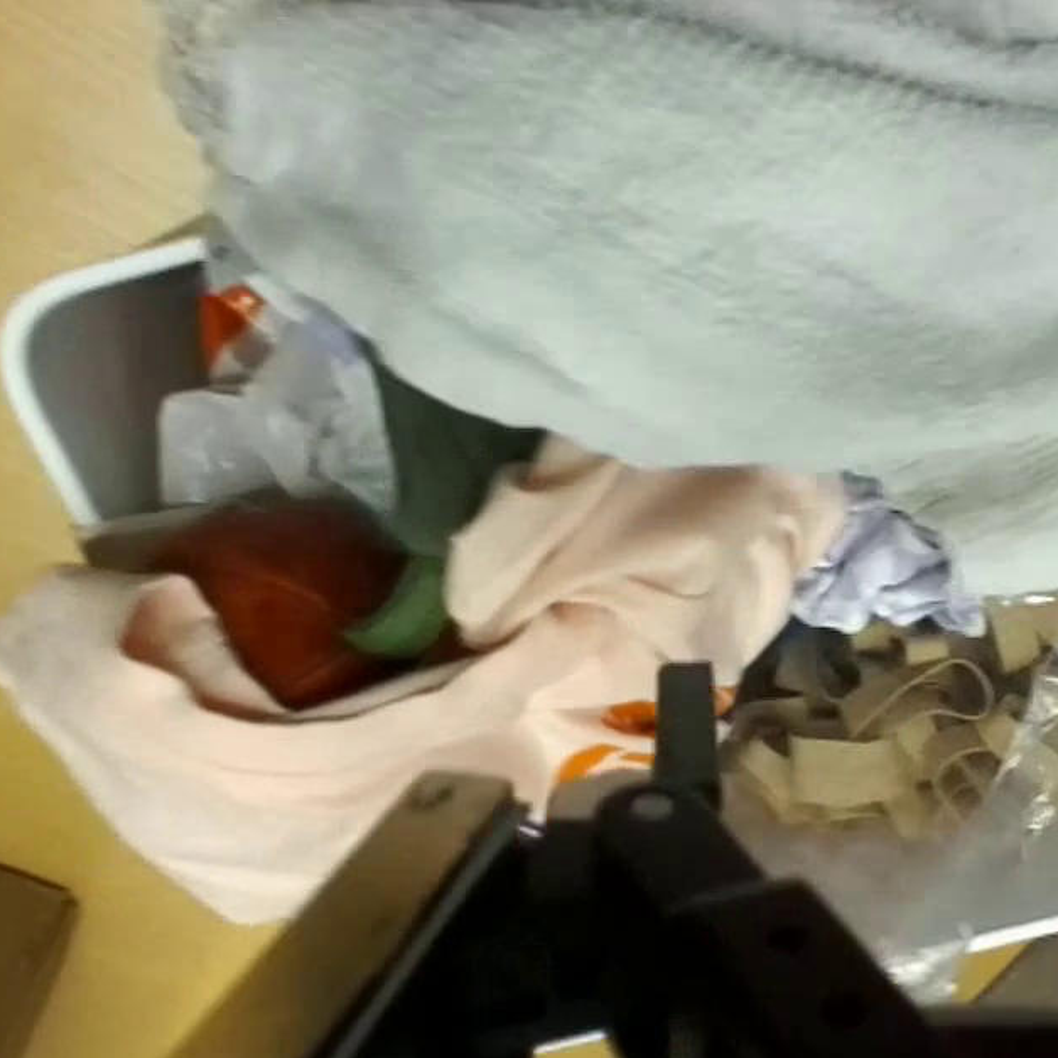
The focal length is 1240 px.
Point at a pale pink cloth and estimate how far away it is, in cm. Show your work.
Position in the image: (370, 770)
Opposite edges: (68, 772), (806, 578)
Apparent span = √((806 - 68)² + (772 - 578)²) = 763 px
Real span ≈ 18.9 cm
Depth = focal length · real span / apparent span = 1240 · 18.9 / 763 = 30.7 cm
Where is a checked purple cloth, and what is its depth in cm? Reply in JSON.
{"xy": [888, 574], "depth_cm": 37.1}
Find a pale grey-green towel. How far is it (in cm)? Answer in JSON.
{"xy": [743, 238], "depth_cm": 25.3}
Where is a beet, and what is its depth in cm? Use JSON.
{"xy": [297, 593], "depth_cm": 29.3}
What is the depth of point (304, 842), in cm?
29.8
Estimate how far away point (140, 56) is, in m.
0.420
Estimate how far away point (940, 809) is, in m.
0.417
